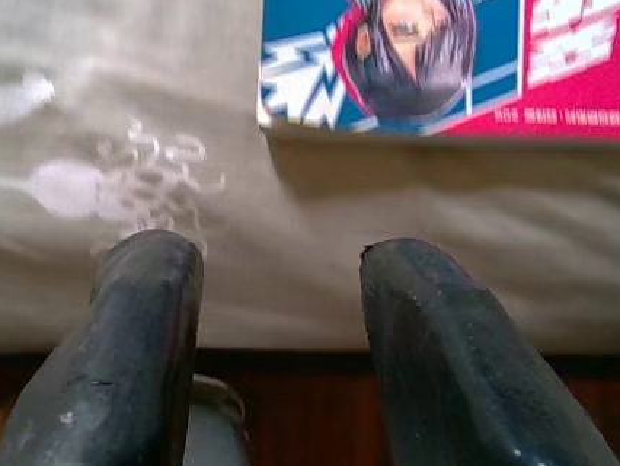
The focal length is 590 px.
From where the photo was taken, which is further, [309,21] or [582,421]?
[309,21]

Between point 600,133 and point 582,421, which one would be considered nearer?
point 582,421

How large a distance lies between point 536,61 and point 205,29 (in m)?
0.123

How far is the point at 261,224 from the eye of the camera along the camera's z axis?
23.2cm

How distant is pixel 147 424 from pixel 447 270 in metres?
0.048

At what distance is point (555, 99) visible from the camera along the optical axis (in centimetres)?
21.9

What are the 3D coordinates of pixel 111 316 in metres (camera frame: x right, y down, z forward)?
(-0.023, 0.010, 0.065)

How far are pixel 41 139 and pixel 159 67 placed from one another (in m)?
0.053

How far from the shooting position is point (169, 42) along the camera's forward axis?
217 mm

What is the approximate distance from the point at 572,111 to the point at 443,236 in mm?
65

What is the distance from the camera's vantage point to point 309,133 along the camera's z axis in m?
0.219

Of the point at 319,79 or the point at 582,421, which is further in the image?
the point at 319,79

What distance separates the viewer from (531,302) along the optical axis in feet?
0.825

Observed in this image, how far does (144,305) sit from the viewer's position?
6.7 cm

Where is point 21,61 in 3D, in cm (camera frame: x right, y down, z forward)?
(-11.2, -6.6, 21.3)

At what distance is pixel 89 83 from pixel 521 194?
0.173 metres

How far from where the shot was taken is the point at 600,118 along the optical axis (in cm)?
21.9

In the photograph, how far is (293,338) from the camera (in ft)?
0.847

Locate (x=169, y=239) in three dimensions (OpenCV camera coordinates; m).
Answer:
(-0.023, 0.001, 0.094)

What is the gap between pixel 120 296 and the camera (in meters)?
0.068

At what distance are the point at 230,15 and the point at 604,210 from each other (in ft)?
0.534
